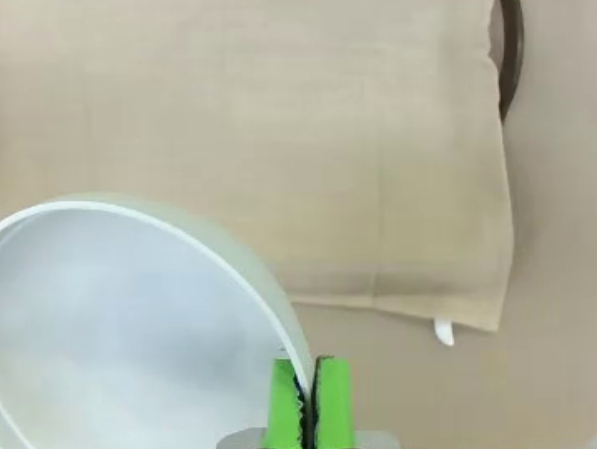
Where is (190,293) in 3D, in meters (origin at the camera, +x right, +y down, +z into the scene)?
(-0.029, 0.019, 0.163)

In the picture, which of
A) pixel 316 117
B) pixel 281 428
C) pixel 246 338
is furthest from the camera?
pixel 316 117

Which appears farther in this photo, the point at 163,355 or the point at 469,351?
the point at 469,351

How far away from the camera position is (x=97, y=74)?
1.361ft

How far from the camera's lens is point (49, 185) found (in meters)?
0.432

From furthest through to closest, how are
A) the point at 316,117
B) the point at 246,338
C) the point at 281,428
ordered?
the point at 316,117 → the point at 246,338 → the point at 281,428

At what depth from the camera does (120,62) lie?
1.348ft

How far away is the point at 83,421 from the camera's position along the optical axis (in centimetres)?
17.8

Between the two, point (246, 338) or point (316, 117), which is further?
point (316, 117)

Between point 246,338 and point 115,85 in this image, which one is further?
point 115,85

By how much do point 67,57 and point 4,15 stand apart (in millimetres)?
67

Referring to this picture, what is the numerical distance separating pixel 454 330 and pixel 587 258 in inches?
4.30

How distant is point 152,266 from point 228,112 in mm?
260

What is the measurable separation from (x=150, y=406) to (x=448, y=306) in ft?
0.918

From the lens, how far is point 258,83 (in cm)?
39.6

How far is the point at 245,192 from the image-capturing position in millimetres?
410

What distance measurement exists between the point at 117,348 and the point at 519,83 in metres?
0.315

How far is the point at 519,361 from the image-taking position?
41.7cm

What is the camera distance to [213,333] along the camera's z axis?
167 millimetres

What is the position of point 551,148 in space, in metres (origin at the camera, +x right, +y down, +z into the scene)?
(0.171, -0.051, 0.383)

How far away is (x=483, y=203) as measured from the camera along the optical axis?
373 mm

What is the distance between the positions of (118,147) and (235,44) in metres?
0.113

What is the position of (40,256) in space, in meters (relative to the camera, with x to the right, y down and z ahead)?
(-0.072, 0.009, 0.158)
